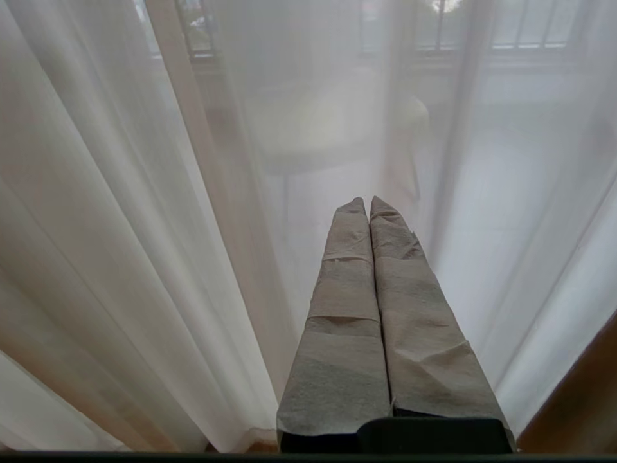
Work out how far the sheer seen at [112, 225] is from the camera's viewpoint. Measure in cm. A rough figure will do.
49 centimetres
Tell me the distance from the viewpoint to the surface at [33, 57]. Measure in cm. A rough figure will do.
36 centimetres
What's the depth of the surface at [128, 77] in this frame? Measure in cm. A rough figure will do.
39 centimetres
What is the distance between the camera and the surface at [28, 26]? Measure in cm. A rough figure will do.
36 centimetres
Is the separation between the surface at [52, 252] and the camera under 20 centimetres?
nope
